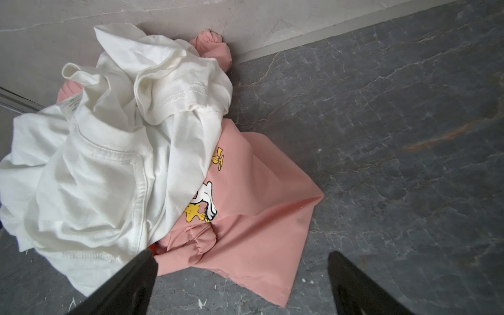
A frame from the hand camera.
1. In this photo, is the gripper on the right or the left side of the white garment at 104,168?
right
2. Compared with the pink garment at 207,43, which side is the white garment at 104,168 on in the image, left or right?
left
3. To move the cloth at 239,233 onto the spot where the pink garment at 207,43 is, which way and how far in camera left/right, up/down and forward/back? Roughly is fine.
left by 2 inches / up by 10 inches / forward by 3 inches
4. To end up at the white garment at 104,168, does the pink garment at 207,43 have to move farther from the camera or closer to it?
closer
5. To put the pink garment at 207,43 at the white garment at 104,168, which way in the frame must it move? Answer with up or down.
down
